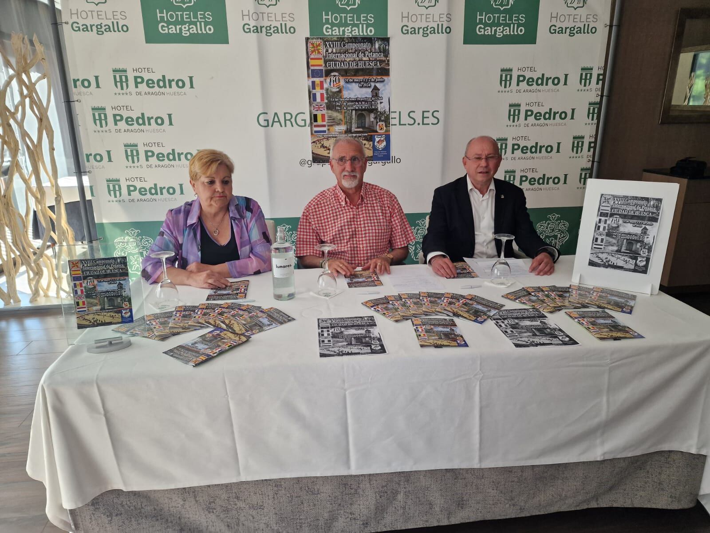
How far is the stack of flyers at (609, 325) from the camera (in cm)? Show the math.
Edges: (565, 312), (643, 338)
Physical size ≈ 28.8 cm
Apparent size = sqrt((643 - 565)^2 + (338 - 312)^2) = 82 px
Focal length ≈ 450 px
Depth = focal length * physical size / apparent size = 450 * 28.8 / 82 = 158.0 cm
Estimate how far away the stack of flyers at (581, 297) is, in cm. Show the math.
Edges: (580, 285), (580, 307)
Physical size ≈ 9.5 cm
Apparent size = 307 - 285 = 22 px
Depth = focal length * physical size / apparent size = 450 * 9.5 / 22 = 194.3 cm
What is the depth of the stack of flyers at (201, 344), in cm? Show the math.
Edges: (163, 352), (249, 338)
Physical size ≈ 29.0 cm
Apparent size = sqrt((249 - 163)^2 + (352 - 338)^2) = 87 px
Depth = focal length * physical size / apparent size = 450 * 29.0 / 87 = 150.0 cm
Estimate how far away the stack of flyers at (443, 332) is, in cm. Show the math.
Edges: (411, 319), (467, 346)
Physical size ≈ 21.6 cm
Apparent size = sqrt((467 - 411)^2 + (346 - 319)^2) = 62 px
Depth = focal length * physical size / apparent size = 450 * 21.6 / 62 = 156.8 cm
